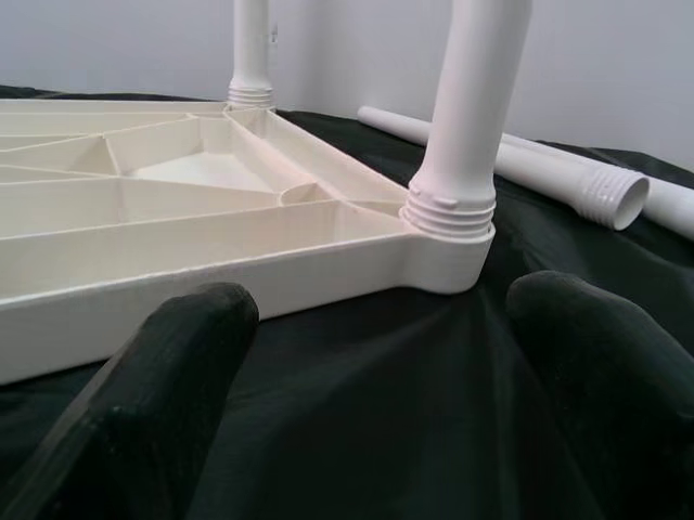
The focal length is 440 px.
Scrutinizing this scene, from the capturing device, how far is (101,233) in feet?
0.610

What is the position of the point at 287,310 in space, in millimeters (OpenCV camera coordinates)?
(-27, 26, 199)

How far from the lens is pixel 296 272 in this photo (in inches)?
7.65

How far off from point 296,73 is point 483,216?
18.37 inches

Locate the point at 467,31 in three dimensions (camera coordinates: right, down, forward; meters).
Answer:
(0.050, -0.093, 0.183)

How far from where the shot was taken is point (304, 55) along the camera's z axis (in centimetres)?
59.1

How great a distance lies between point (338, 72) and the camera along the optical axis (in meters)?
0.600

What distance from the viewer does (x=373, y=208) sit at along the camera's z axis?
25.0 centimetres

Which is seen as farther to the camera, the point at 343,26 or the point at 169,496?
the point at 343,26

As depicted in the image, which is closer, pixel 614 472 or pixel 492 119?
pixel 614 472

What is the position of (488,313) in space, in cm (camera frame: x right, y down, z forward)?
(7.1, 3.0, 22.1)

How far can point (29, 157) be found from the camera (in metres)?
0.272

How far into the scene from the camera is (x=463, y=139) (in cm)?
20.3

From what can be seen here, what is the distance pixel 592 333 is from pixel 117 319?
148mm

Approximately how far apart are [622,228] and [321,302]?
0.268 metres

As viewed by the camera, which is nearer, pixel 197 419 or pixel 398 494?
pixel 197 419

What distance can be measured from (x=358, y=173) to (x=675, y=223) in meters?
0.250

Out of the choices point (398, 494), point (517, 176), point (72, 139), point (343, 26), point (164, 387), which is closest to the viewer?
point (164, 387)

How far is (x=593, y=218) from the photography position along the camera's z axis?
1.151ft

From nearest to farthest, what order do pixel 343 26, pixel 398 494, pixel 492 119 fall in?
pixel 398 494 < pixel 492 119 < pixel 343 26

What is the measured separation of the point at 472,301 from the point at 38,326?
0.189m

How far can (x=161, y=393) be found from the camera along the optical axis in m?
0.061

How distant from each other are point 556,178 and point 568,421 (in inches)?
13.08
